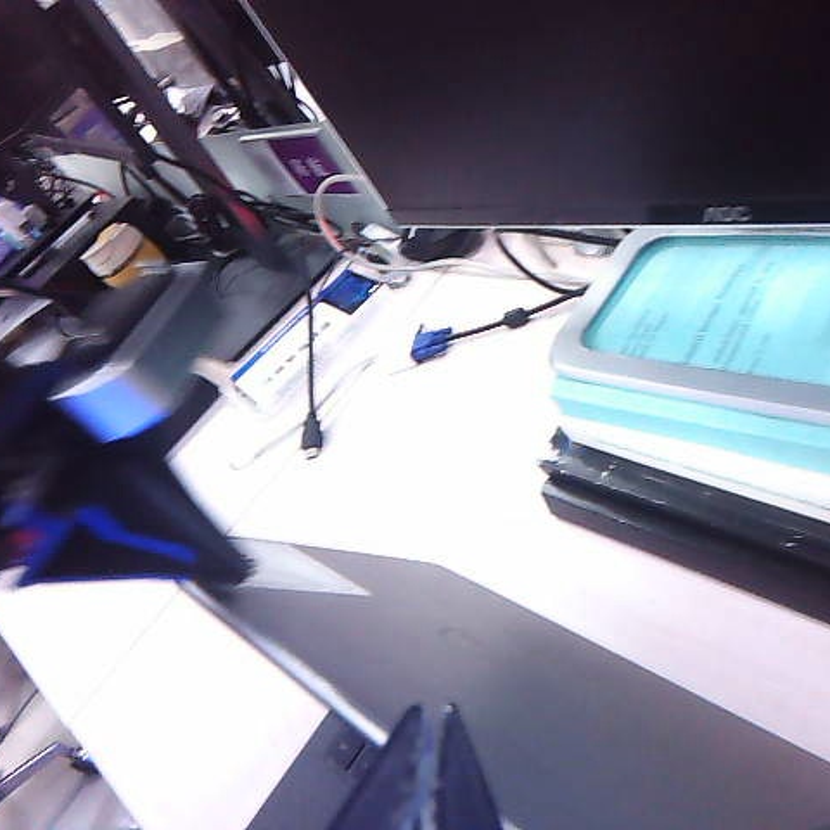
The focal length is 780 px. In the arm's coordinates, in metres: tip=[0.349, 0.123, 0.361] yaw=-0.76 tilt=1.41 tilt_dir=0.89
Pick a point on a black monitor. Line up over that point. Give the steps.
Black monitor: at (721, 217)
Where the gripper would land: below the image
Offset right in the image ~ 0.051 m
Offset up in the image ~ 0.297 m
Image right, in the arm's axes = (cos(yaw), sin(yaw)) = (cos(-0.76), sin(-0.76)) = (0.725, -0.689)
Image up, in the arm's axes = (-sin(yaw), cos(yaw)) = (0.689, 0.725)
Move = offset right * image right + offset up * image up = 0.051 * (0.725, -0.689) + 0.297 * (0.689, 0.725) = (0.242, 0.180) m
Goal = tip + move = (0.349, 0.123) + (0.242, 0.180) = (0.591, 0.303) m
Distance to move = sqrt(0.242**2 + 0.180**2) = 0.302 m
Lined up before the move (within 0.02 m)? 0.302 >= 0.02, so no
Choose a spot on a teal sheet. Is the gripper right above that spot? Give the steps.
Teal sheet: at (813, 312)
Where the gripper would land: below the image
Offset right in the image ~ 0.080 m
Offset up in the image ~ 0.316 m
Image right, in the arm's axes = (cos(yaw), sin(yaw)) = (cos(-0.76), sin(-0.76)) = (0.725, -0.689)
Image up, in the arm's axes = (-sin(yaw), cos(yaw)) = (0.689, 0.725)
Move = offset right * image right + offset up * image up = 0.080 * (0.725, -0.689) + 0.316 * (0.689, 0.725) = (0.276, 0.174) m
Goal = tip + move = (0.349, 0.123) + (0.276, 0.174) = (0.625, 0.297) m
Distance to move = sqrt(0.276**2 + 0.174**2) = 0.326 m
Lined up (within 0.02 m)? 0.326 >= 0.02, so no
